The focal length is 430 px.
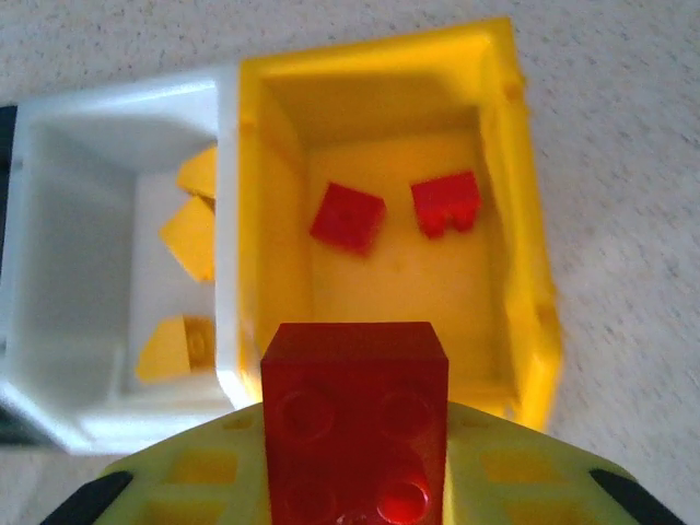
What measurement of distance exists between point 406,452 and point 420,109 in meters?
0.190

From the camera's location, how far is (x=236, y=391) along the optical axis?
0.578ft

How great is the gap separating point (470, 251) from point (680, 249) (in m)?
0.105

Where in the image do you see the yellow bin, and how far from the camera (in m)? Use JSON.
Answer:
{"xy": [533, 296], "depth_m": 0.155}

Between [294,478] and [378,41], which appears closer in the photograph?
[294,478]

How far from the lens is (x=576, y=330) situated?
221 mm

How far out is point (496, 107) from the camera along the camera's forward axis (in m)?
0.175

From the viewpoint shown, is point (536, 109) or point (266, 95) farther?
point (536, 109)

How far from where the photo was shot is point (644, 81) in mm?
235

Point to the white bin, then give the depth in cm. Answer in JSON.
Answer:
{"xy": [66, 219], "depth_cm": 22.4}

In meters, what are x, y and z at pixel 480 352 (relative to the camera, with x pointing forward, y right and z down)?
(0.224, 0.068, 0.045)

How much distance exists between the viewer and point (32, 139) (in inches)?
8.31

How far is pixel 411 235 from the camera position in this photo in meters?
0.241

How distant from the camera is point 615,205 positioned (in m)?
0.227

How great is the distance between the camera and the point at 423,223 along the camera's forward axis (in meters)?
0.217

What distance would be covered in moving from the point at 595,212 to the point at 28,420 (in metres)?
0.312

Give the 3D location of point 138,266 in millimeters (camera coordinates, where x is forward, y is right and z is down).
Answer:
(273, -137, 0)

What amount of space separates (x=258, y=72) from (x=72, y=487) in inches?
10.51

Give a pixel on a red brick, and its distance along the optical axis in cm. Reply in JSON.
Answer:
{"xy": [356, 420], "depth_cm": 7.2}

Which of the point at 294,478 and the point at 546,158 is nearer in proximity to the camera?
the point at 294,478
